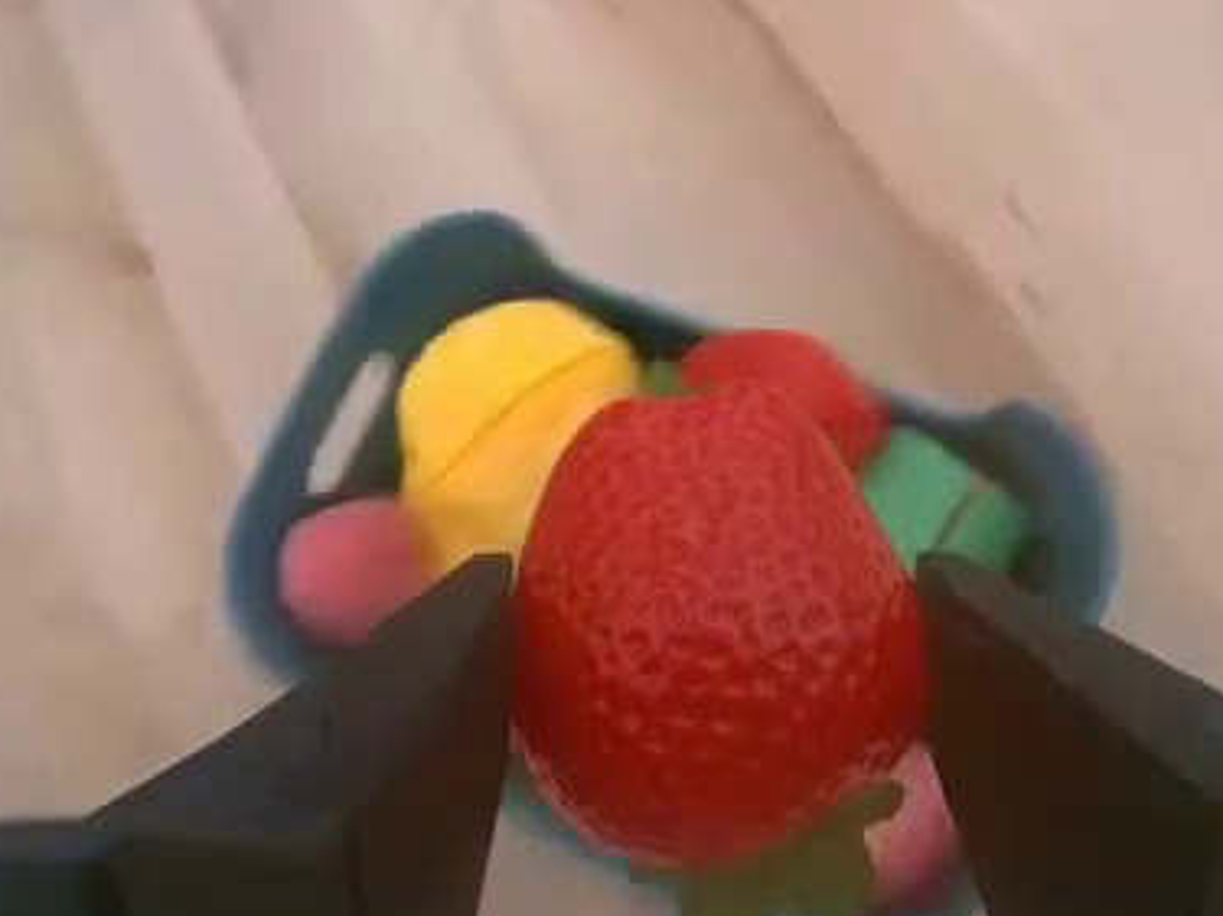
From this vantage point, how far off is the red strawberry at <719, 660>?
9.1 centimetres
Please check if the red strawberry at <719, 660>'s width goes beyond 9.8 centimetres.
Nope
